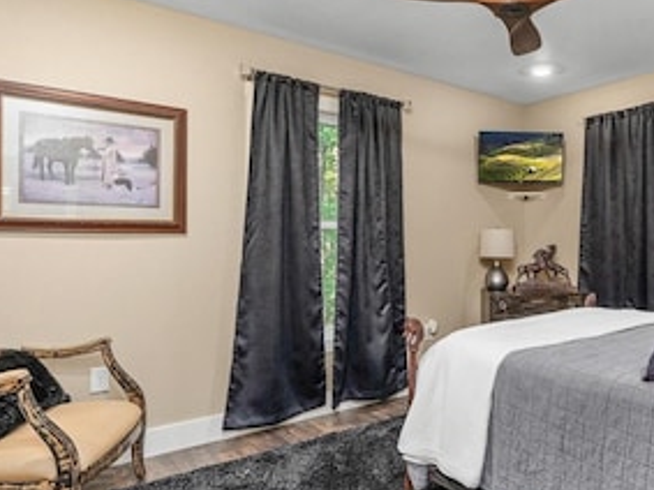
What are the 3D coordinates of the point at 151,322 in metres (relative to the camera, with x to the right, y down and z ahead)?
(-0.90, 0.43, 3.41)

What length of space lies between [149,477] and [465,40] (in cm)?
308

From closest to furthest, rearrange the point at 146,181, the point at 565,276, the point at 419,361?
the point at 419,361 → the point at 146,181 → the point at 565,276

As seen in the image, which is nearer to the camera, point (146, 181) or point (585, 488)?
point (585, 488)

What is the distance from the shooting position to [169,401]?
3450mm

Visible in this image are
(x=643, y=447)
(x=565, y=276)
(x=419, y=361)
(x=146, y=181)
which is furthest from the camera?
(x=565, y=276)

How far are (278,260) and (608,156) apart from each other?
265 cm

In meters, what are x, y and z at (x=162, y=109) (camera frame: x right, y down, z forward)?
(-0.84, -0.77, 3.40)

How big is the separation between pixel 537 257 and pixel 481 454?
2.71 meters

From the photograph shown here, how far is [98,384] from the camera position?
322cm

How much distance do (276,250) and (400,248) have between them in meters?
0.96

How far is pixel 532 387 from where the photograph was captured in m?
1.86

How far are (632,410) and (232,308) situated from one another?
2568 millimetres

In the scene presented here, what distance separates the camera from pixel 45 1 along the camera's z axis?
3.16 meters

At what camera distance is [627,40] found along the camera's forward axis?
310 cm

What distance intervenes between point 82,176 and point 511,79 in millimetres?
3007

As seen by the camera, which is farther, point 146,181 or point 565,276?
point 565,276

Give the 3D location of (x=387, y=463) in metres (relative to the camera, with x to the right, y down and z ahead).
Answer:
(0.36, 1.15, 2.89)

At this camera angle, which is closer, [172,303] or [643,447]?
[643,447]

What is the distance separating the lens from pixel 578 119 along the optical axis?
4254mm

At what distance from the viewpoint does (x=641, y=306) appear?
3.64 m

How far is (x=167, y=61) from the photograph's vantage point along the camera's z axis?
3.42 metres

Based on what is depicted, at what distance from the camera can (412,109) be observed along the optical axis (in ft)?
13.7
